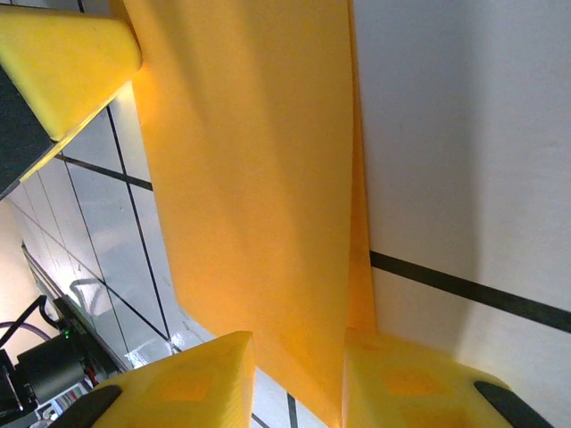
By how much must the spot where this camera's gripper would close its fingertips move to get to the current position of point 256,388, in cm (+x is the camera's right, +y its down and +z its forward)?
(-1.4, 3.6, 5.2)

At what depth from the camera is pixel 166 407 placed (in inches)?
2.31

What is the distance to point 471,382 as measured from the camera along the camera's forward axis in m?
0.062

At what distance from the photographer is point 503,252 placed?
0.060m

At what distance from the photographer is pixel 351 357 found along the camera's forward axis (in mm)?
74

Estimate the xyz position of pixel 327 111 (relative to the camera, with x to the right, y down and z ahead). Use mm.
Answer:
(9, -23, 75)

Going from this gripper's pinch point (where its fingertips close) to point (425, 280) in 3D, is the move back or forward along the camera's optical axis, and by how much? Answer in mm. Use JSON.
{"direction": "back", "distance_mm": 21}

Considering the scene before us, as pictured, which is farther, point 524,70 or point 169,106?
point 169,106

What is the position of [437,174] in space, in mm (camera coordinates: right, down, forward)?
(27, -8, 63)

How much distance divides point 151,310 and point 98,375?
27.1 cm

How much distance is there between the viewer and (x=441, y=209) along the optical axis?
65mm

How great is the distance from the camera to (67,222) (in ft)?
0.962

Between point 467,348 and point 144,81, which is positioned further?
point 144,81

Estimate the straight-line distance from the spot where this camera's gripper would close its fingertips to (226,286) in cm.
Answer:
4.6

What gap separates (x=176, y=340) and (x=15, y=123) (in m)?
0.138

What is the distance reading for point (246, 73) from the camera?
0.286 ft

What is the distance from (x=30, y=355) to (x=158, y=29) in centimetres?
42.9

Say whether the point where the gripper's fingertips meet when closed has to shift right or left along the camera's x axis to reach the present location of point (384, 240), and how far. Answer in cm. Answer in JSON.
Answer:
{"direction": "right", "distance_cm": 1.9}

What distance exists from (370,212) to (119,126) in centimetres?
12.5

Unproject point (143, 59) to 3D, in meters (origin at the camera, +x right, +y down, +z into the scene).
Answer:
(-0.048, -0.053, 0.118)

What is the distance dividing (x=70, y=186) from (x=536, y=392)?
274mm

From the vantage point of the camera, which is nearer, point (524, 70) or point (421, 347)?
point (524, 70)

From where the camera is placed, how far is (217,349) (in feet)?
0.260

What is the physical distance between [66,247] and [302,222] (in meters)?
0.326

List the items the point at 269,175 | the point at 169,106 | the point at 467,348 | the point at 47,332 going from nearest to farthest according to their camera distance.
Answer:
the point at 467,348, the point at 269,175, the point at 169,106, the point at 47,332

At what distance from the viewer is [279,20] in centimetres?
7.5

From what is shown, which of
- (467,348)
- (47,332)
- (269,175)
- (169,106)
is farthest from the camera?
(47,332)
